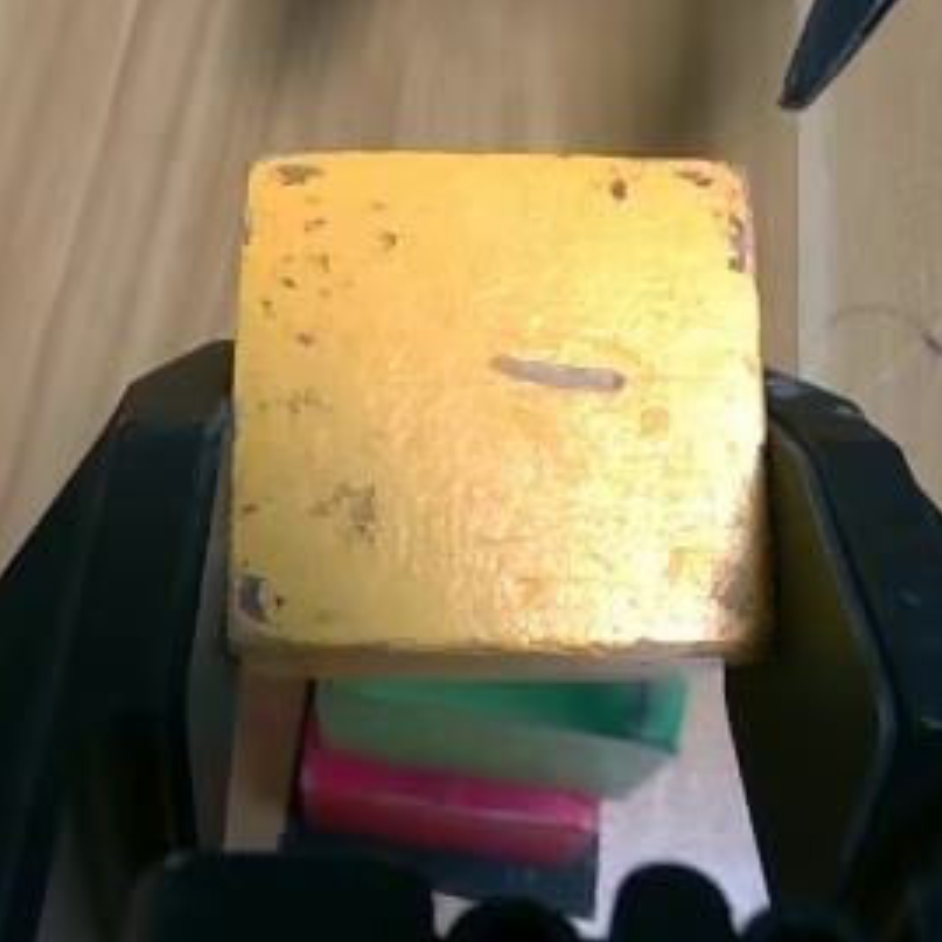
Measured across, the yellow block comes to 0.041 meters.
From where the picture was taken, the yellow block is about 0.108 meters away.
